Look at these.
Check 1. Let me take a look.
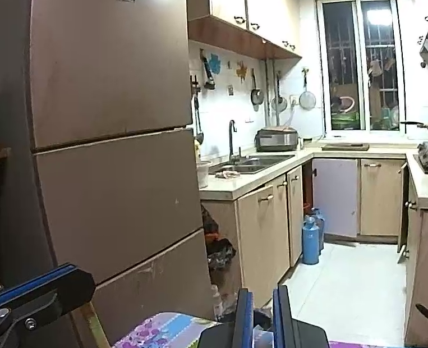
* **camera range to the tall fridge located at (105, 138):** 0.83 metres
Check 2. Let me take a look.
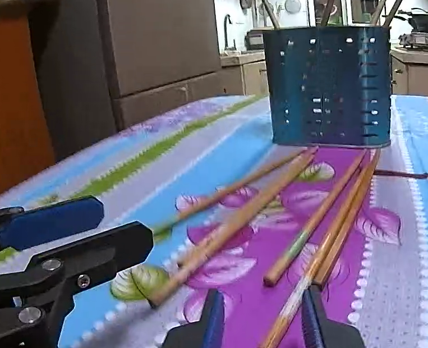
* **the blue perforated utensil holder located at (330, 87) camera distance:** 0.36 metres
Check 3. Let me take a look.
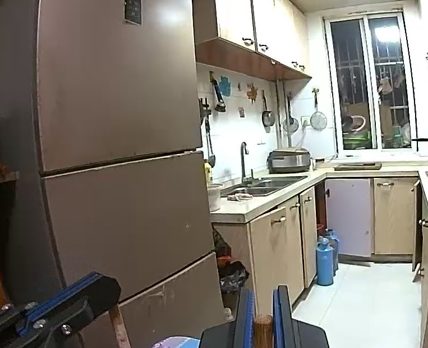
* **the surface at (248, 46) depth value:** 1.96 metres
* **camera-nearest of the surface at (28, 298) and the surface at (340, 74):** the surface at (28, 298)
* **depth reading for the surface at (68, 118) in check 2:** 1.03 metres
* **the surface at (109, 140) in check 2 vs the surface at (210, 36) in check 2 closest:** the surface at (109, 140) in check 2
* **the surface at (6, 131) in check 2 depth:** 0.82 metres
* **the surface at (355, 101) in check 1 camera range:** 3.05 metres
